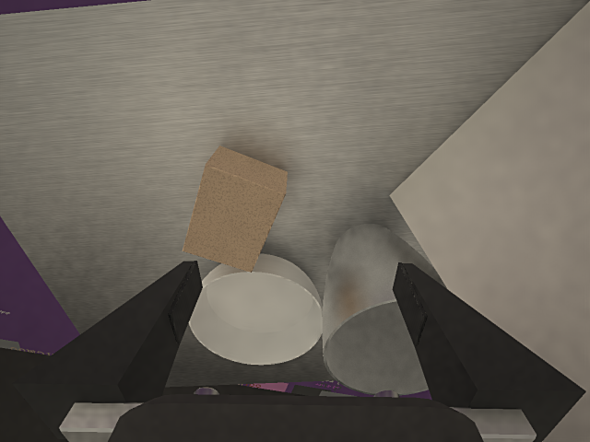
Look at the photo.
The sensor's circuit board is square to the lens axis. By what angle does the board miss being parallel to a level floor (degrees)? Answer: 31
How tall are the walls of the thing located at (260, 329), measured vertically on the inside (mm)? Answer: 33
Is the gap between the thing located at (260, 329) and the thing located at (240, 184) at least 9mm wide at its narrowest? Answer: Nope.
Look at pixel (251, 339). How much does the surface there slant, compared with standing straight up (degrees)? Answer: 20
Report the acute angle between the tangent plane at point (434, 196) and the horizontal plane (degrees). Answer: 90
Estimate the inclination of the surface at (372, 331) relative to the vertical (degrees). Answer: 9
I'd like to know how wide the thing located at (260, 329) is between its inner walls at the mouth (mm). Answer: 122
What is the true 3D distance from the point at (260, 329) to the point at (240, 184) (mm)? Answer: 195
